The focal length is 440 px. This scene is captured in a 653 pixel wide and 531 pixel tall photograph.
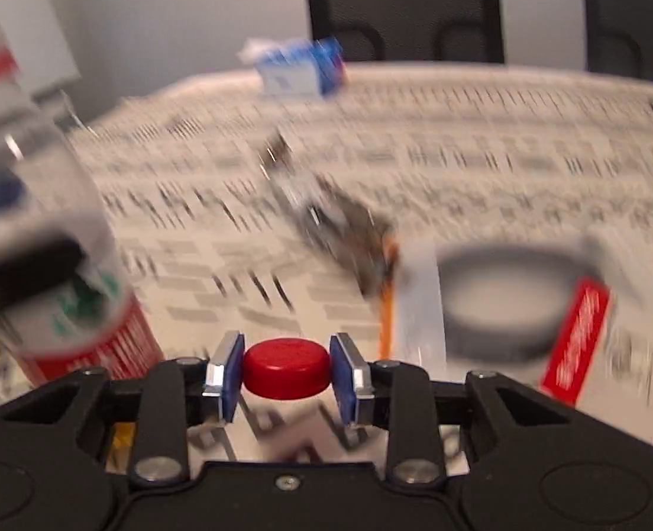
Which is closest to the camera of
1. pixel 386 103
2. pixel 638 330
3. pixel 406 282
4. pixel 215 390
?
pixel 215 390

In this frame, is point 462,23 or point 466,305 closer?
point 466,305

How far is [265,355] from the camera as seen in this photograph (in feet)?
0.40

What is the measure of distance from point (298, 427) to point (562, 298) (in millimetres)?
142

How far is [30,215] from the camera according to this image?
0.11 metres

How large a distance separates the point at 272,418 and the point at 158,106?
71.3 cm

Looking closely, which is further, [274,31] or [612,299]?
[274,31]

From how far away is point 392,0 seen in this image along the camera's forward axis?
818mm

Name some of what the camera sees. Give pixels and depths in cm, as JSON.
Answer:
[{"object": "grey round dish", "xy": [507, 308], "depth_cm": 20.8}, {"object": "bottle", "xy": [45, 219], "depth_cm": 11.4}, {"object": "red cap", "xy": [286, 369], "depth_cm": 11.5}, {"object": "red-labelled packet", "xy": [575, 350], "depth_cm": 16.6}]

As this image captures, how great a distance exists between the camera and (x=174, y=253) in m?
0.30

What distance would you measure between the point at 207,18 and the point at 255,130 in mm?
1388

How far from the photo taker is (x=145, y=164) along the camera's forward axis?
1.550 feet

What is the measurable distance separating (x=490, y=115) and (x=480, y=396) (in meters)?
0.49

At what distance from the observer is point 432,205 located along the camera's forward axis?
1.045ft

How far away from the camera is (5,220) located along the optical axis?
4.18 inches

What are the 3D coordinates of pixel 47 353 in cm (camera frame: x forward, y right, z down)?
(12.8, -9.5, 3.2)

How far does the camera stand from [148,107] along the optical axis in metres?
0.74

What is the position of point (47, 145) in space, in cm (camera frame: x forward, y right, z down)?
(11.5, -8.7, -3.7)
